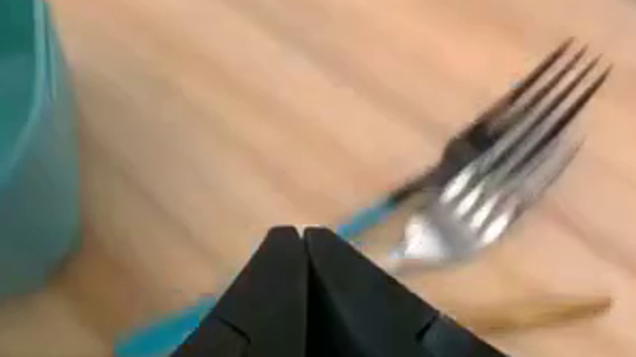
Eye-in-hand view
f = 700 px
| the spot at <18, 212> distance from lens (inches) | 7.8 |
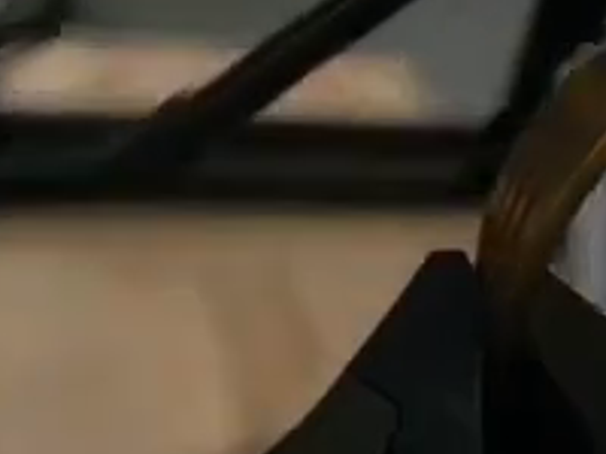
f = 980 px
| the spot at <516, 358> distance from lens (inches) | 3.3 |
